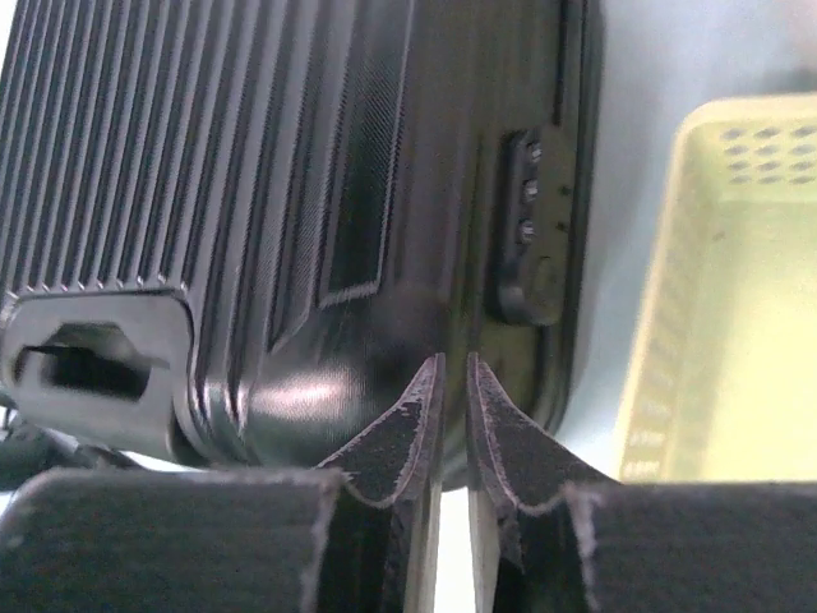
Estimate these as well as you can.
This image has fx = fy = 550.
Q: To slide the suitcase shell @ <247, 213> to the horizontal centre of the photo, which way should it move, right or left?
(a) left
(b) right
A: b
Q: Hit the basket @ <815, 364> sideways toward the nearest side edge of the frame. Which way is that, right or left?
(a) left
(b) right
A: b
